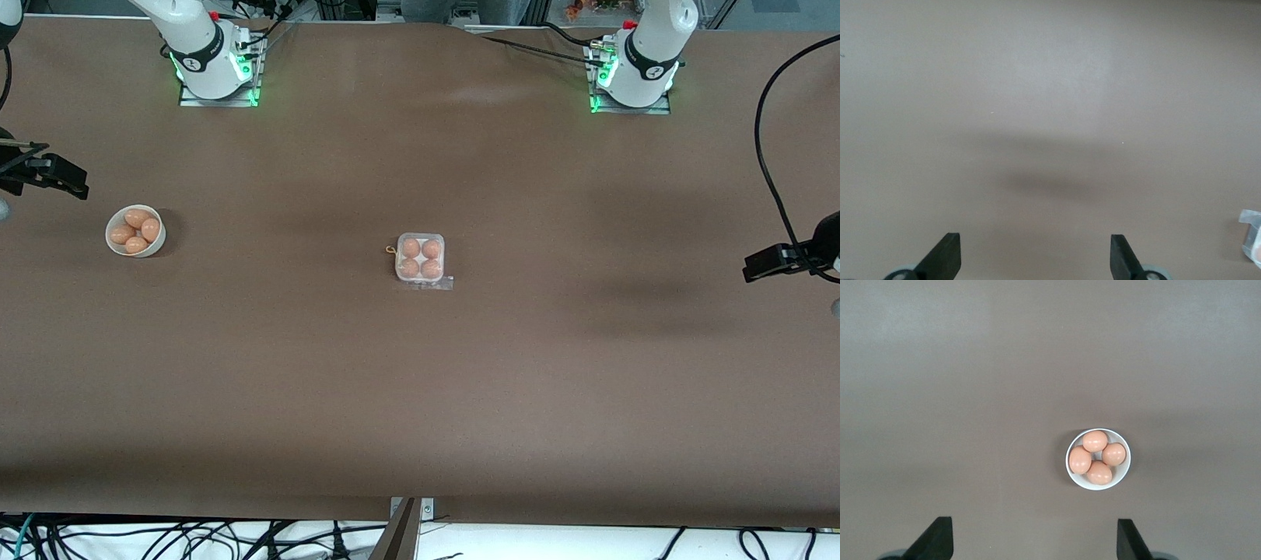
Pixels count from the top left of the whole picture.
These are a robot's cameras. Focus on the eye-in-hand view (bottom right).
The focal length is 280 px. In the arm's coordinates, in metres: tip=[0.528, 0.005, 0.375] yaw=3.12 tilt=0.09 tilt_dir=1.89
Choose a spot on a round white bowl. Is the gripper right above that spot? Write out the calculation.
Round white bowl: pixel (1099, 487)
Where the gripper would land: (1041, 413)
Error right in the picture: about 0.104 m
Error up in the picture: about -0.134 m
Picture right, in the arm's axes = (cos(yaw), sin(yaw)) = (cos(3.12), sin(3.12)) = (-1.000, 0.022)
Picture up, in the arm's axes = (-sin(yaw), cos(yaw)) = (-0.022, -1.000)
Move = error right * picture right + error up * picture up = 0.104 * (-1.000, 0.022) + (-0.134) * (-0.022, -1.000) = (-0.101, 0.136) m
New position = tip + move = (0.528, 0.005) + (-0.101, 0.136) = (0.427, 0.141) m
Distance to move = sqrt((-0.101)^2 + 0.136^2) = 0.169 m
Lined up (within 0.02 m)? 0.169 >= 0.02, so no
